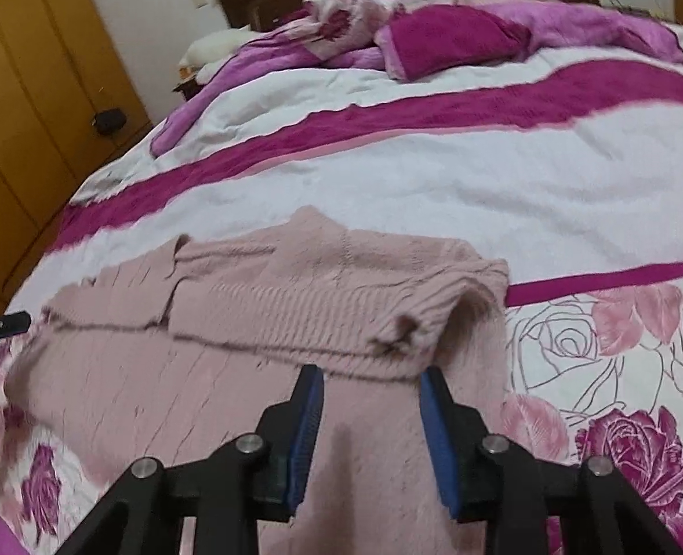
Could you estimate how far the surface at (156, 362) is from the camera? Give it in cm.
20.6 cm
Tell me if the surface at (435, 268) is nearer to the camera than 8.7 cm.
no
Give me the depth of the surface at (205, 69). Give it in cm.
150.9 cm
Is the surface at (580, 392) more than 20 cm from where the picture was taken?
no
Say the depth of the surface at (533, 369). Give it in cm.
15.7 cm
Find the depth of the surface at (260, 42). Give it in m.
0.608 m
